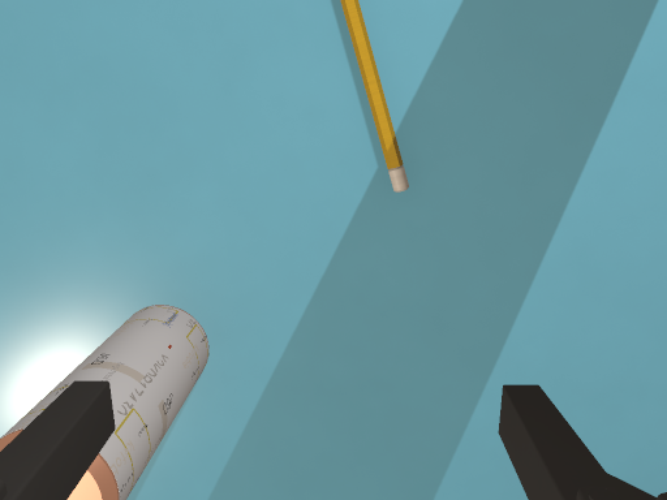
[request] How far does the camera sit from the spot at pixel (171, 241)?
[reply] About 12.5 in.
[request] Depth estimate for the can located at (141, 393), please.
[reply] About 9.6 in.
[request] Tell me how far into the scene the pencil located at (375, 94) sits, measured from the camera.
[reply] About 11.1 in.
